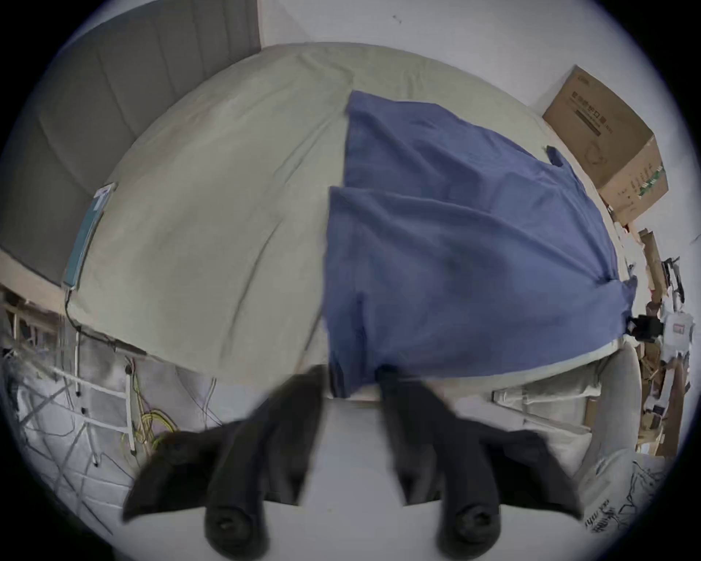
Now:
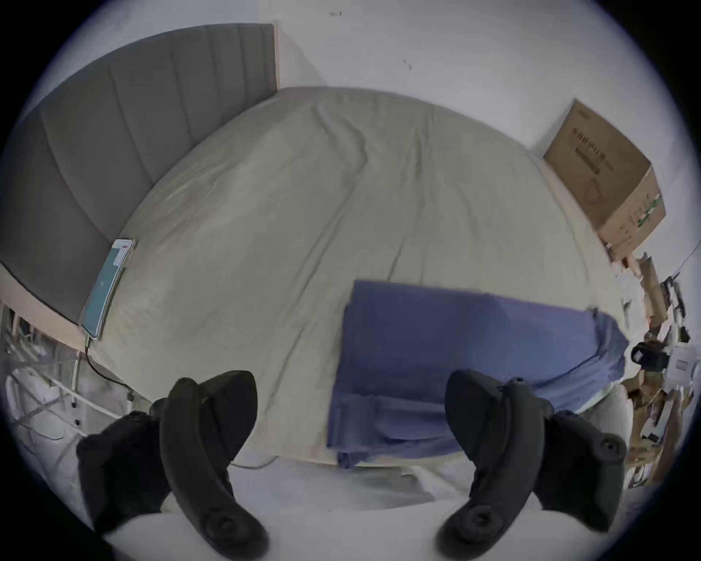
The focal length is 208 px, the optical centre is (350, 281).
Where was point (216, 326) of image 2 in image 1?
[186, 233]
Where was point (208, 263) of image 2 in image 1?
[185, 179]
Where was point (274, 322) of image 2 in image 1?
[250, 217]
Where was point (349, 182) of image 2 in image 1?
[335, 101]
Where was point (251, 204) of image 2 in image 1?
[232, 126]
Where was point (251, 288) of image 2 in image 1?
[227, 190]
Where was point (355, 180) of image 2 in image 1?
[342, 100]
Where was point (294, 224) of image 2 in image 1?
[277, 133]
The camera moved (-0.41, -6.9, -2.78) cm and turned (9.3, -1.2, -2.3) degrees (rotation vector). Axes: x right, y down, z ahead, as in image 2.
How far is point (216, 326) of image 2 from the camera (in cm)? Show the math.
Same point in image 1: (186, 233)
Lens distortion: too large to triangulate
Depth ~ 17.8 cm
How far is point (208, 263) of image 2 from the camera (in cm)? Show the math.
Same point in image 1: (185, 179)
Lens distortion: too large to triangulate
Depth ~ 20.8 cm
